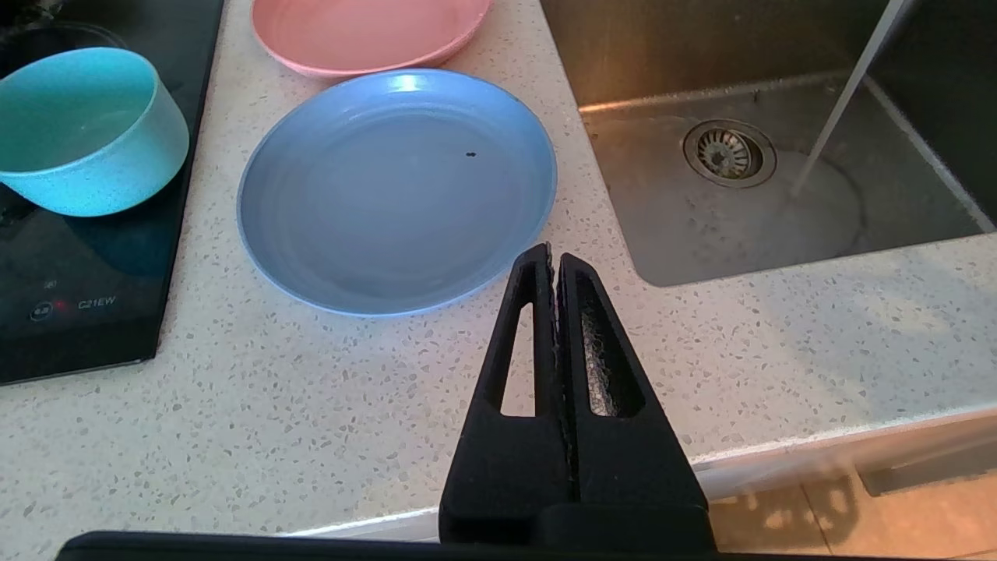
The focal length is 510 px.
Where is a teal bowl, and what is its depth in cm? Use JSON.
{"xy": [86, 128], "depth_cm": 36.0}
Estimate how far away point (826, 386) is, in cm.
27.4
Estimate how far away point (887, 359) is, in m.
0.28
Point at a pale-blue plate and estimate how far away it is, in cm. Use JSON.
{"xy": [397, 192], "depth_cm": 34.5}
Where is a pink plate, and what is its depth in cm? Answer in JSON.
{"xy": [367, 31], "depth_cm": 43.7}
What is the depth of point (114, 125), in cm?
36.2
